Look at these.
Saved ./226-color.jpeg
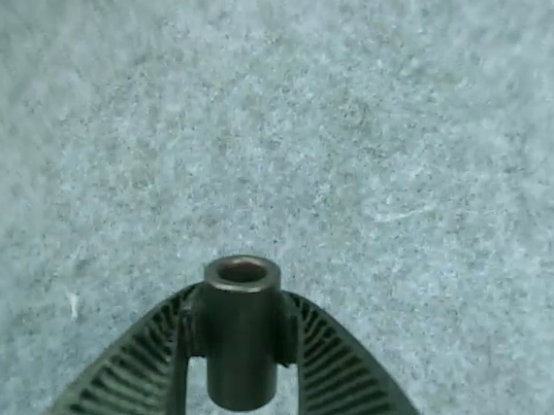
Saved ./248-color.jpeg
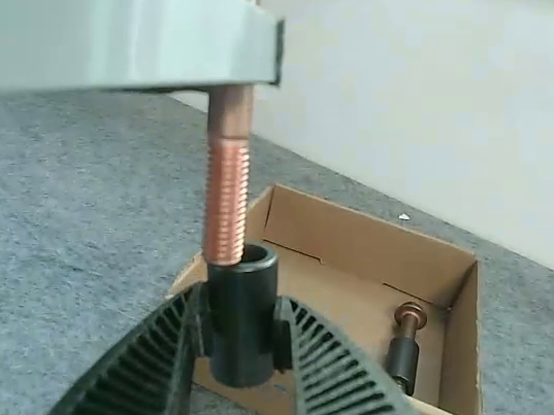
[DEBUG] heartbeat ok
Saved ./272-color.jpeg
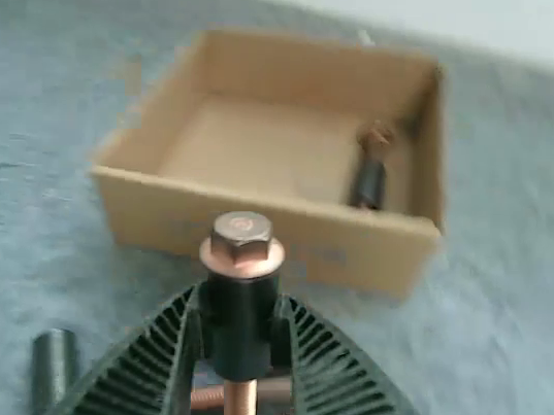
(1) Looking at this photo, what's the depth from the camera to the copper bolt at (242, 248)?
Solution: 4 inches
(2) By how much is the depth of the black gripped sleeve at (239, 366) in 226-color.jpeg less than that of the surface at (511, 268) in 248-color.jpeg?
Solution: 12 inches
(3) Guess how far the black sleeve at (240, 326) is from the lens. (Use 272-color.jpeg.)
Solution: 5 inches
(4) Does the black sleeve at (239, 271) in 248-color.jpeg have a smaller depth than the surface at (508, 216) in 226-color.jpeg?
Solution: yep
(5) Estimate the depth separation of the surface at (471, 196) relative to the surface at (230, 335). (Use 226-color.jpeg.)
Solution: 3 inches
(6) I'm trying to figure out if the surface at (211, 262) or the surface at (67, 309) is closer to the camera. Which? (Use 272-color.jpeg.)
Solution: the surface at (211, 262)
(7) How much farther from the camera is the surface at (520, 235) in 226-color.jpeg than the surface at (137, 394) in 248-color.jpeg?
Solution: 4 inches
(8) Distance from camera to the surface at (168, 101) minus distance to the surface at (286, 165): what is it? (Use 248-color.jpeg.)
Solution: 4 inches
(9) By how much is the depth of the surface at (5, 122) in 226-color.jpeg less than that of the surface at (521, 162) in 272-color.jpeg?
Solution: 3 inches
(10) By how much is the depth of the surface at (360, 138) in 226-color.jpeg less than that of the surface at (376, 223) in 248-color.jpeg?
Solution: 5 inches
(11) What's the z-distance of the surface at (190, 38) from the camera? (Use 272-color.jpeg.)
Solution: 16 inches
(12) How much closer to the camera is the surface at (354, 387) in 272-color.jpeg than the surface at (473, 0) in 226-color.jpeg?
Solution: 4 inches
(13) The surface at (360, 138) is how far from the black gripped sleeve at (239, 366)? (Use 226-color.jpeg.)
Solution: 4 inches
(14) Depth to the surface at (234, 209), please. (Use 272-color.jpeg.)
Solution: 8 inches
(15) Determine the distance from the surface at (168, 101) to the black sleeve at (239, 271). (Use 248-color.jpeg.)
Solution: 22 inches
